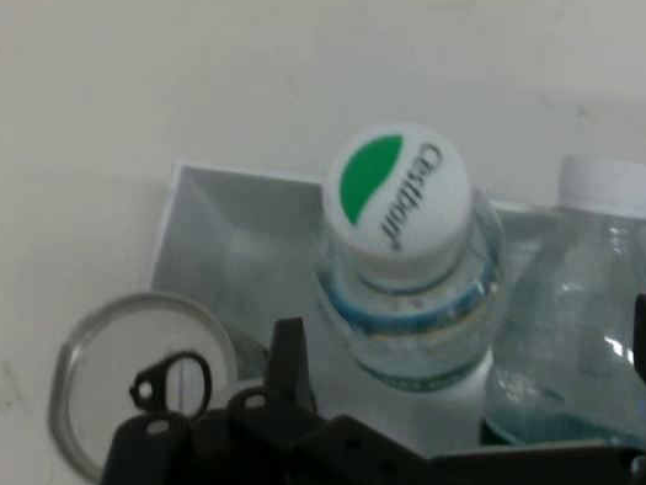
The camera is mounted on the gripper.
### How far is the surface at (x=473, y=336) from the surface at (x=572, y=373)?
4.9 centimeters

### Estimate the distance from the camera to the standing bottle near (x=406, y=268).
15.2 centimeters

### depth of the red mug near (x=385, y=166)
The camera can't see the red mug from here.

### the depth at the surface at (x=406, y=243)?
14.4 centimeters

